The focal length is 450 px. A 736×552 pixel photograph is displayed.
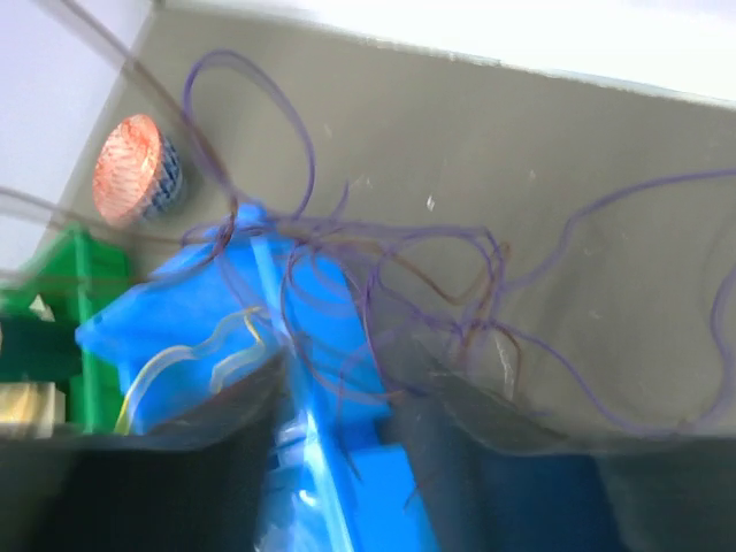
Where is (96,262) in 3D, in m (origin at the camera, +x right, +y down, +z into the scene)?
(-0.301, -0.019, 0.494)

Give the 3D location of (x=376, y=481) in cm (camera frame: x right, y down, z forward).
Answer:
(0.5, 12.1, 26.9)

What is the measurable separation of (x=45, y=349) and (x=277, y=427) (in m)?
0.497

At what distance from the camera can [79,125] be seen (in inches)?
27.52

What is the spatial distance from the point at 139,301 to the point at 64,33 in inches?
21.38

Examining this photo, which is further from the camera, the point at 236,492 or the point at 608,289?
the point at 608,289

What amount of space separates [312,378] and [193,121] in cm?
41.3

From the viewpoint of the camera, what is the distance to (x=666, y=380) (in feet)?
0.829

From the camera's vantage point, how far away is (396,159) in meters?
0.376

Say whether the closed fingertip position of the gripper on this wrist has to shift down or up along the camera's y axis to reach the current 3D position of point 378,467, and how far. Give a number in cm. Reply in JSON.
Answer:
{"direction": "down", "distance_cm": 9.7}

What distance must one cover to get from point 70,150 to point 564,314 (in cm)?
76.0

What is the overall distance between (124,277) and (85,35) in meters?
0.409

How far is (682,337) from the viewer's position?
0.253 meters

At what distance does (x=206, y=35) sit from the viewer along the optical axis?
0.561 meters

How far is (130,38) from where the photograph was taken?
69.9cm

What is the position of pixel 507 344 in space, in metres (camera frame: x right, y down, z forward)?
(0.093, 0.043, 0.301)

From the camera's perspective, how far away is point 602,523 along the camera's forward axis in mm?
40

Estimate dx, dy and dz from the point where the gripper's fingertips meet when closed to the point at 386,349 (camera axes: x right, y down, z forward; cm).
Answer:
(1.8, 3.3, 19.5)

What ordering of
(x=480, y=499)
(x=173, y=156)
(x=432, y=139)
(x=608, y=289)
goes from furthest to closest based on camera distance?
(x=173, y=156)
(x=432, y=139)
(x=608, y=289)
(x=480, y=499)

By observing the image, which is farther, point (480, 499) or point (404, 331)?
point (404, 331)

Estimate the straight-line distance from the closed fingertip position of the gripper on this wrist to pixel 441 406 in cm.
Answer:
5.6

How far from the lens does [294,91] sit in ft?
1.496

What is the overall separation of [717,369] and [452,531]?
0.233 meters

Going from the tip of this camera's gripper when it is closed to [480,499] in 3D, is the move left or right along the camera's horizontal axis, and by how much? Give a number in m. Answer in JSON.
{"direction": "right", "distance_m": 0.021}

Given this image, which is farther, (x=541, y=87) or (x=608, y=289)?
(x=541, y=87)

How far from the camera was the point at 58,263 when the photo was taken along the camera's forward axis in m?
0.542

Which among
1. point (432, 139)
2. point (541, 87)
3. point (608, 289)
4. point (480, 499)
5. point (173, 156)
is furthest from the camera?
point (173, 156)
